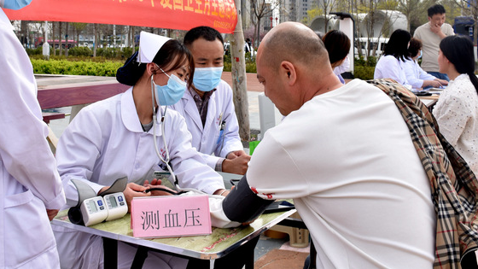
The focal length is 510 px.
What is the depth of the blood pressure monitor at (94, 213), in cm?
189.6
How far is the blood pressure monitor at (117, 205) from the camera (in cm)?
198.0
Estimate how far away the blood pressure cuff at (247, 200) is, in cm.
176.2
